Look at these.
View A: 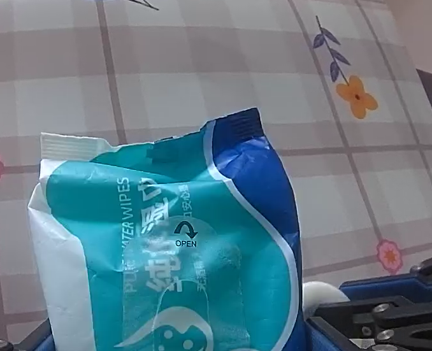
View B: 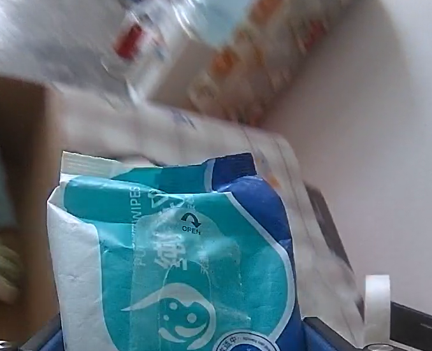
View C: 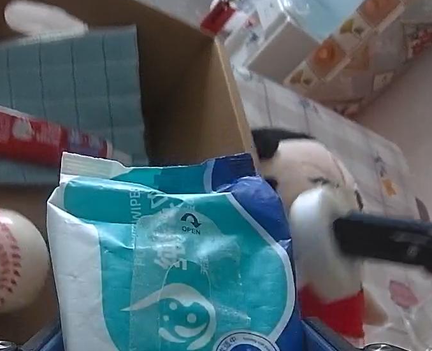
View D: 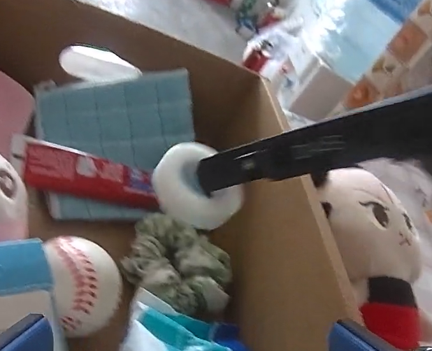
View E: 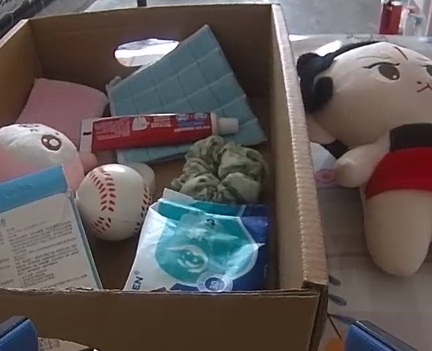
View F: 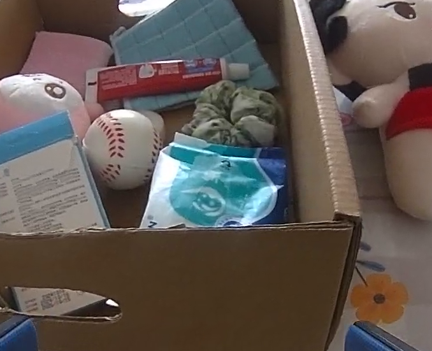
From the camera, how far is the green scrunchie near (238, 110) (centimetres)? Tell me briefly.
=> Estimated at 35.8 centimetres.
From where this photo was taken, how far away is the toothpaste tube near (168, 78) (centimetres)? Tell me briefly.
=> Depth: 41.3 centimetres.
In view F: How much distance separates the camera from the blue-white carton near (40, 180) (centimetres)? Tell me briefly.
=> Roughly 27.9 centimetres from the viewpoint.
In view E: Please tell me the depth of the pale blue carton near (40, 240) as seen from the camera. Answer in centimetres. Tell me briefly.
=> Its depth is about 28.8 centimetres.
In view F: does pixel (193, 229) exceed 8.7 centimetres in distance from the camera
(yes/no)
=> Yes.
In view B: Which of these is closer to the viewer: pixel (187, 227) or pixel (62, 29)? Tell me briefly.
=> Pixel (187, 227) sits closer.
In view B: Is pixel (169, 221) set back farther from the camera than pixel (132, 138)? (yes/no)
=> No.
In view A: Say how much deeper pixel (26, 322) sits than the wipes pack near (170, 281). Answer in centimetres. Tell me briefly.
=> Looks like 6.1 centimetres.
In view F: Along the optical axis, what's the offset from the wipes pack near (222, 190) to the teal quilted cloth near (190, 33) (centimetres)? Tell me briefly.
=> About 18.5 centimetres further away.
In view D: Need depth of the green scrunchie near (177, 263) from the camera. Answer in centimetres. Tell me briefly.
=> Maybe 33.2 centimetres.
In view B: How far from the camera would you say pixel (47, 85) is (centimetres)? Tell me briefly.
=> Maybe 45.1 centimetres.
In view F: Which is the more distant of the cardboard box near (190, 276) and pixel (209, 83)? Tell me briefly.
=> Pixel (209, 83), by depth.
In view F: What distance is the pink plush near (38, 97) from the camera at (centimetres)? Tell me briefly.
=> Depth: 32.5 centimetres.
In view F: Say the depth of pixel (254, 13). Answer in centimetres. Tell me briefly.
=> The camera is 46.5 centimetres from pixel (254, 13).
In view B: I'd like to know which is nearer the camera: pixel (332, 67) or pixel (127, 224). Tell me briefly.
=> The closer one is pixel (127, 224).
